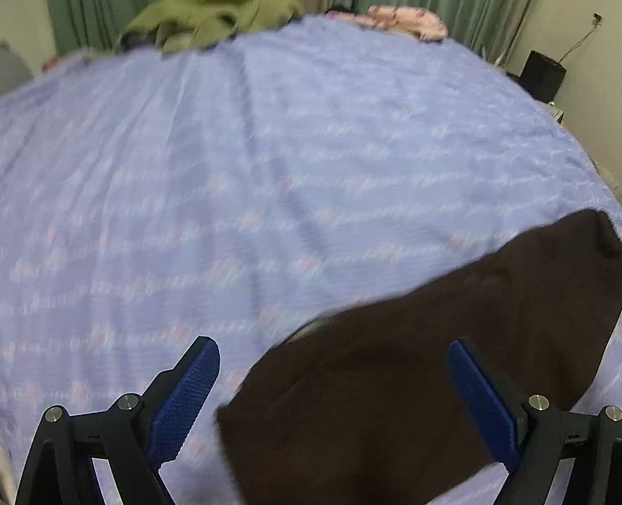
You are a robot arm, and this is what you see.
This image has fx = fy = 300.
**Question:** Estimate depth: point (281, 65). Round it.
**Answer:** roughly 53 centimeters

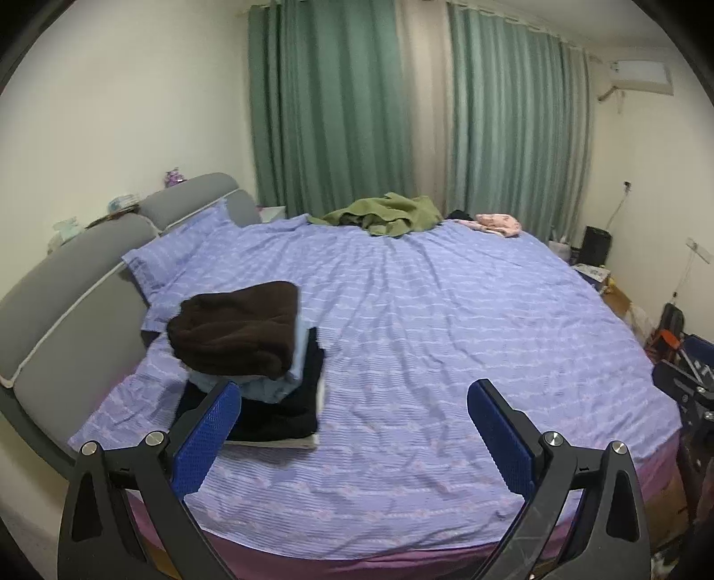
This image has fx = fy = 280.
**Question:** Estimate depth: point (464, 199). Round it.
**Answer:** roughly 227 centimeters

